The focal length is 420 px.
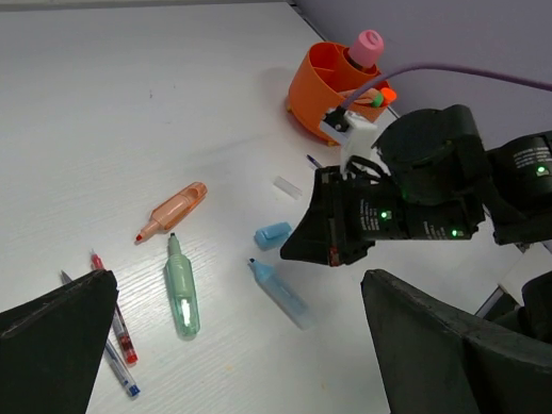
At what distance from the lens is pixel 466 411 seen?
3.24 inches

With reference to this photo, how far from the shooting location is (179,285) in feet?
1.355

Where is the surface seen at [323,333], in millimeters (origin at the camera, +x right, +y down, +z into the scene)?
(54, 146, 473)

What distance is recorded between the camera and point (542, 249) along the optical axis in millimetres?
776

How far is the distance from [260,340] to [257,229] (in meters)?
0.142

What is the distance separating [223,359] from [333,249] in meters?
0.154

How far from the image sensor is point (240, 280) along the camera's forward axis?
0.466m

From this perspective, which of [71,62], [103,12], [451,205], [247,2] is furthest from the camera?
[247,2]

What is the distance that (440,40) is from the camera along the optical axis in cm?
79.9

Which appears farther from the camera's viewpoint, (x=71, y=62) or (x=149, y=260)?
(x=71, y=62)

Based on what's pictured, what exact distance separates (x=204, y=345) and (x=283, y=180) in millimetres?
267

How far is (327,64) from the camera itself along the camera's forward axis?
68.2 centimetres

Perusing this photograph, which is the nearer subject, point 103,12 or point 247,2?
point 103,12

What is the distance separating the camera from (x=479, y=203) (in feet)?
1.134

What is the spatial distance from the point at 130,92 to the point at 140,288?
29.0 cm

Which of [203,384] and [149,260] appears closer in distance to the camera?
[203,384]

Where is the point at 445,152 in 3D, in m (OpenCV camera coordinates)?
(0.123, -0.039, 0.312)

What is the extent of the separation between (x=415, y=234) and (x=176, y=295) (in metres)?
0.233

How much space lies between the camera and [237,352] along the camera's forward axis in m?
0.416

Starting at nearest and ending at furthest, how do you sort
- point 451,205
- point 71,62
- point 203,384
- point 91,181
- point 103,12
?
point 451,205, point 203,384, point 91,181, point 71,62, point 103,12

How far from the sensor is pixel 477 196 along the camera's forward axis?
329 millimetres

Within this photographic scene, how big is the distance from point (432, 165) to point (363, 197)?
3.54 inches

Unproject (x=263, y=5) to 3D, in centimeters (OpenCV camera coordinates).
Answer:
(-2.6, -40.8, 86.7)
